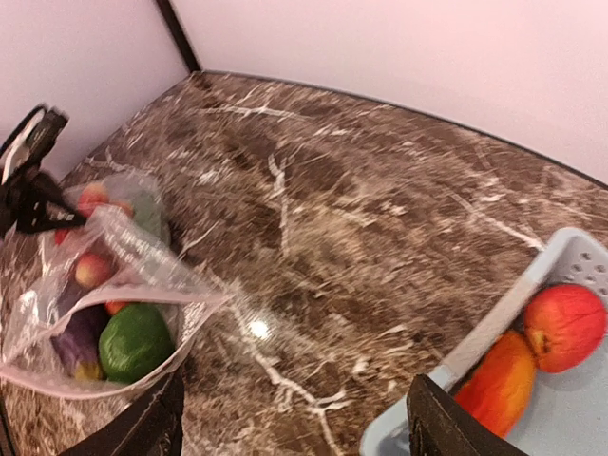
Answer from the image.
### To bring the big red fruit at 564,317 to the middle of the view, should the viewport pan left or right?
right

### To move the basket at 549,422 farther from the middle of the picture, which way would it have to go, left or right?
right

### Shifting the gripper to the camera's left: is that moving closer to the big red fruit at 564,317?
no

